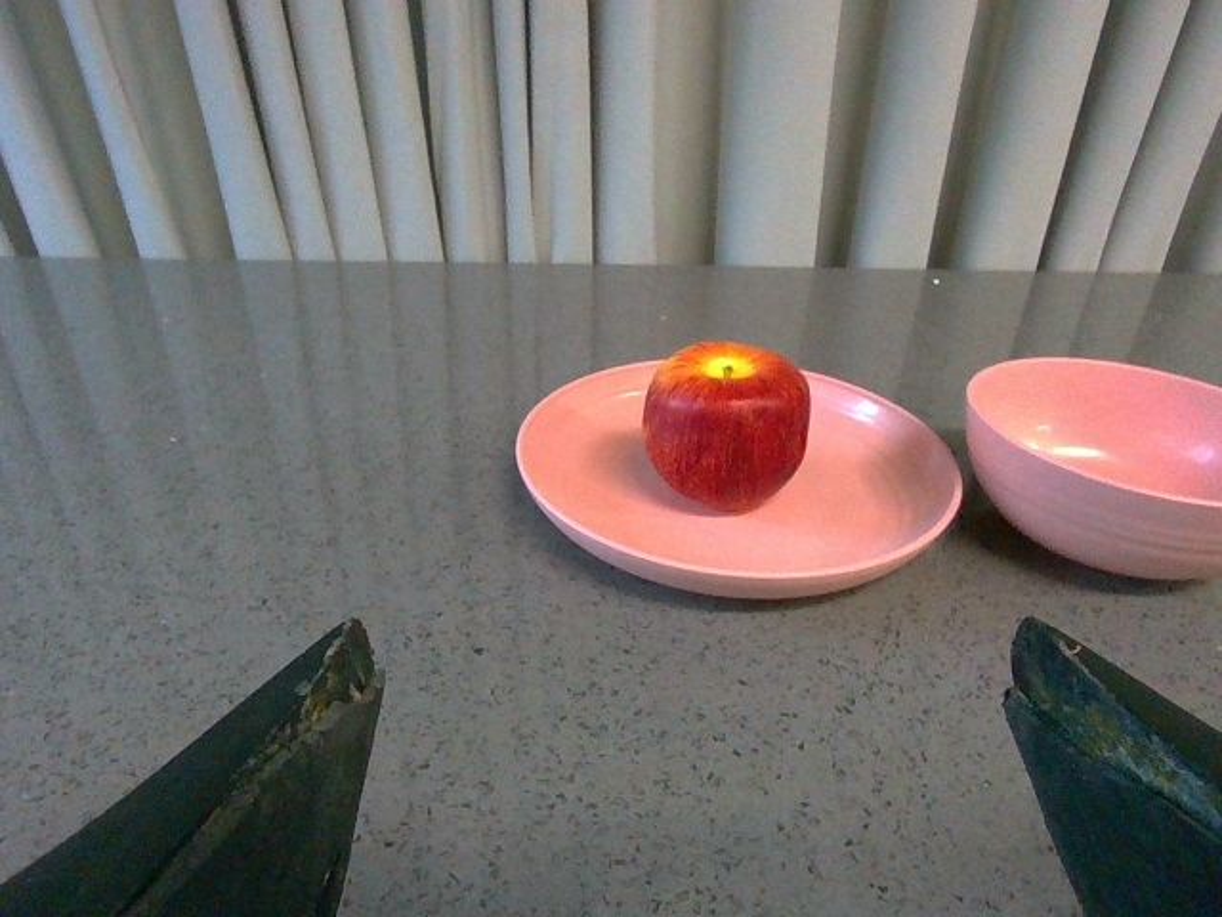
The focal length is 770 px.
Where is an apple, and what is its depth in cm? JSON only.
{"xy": [726, 426], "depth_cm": 30.0}
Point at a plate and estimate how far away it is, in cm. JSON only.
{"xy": [575, 486], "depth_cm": 34.9}
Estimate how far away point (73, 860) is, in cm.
6.1
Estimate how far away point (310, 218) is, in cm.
69.7
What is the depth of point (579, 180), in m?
0.675
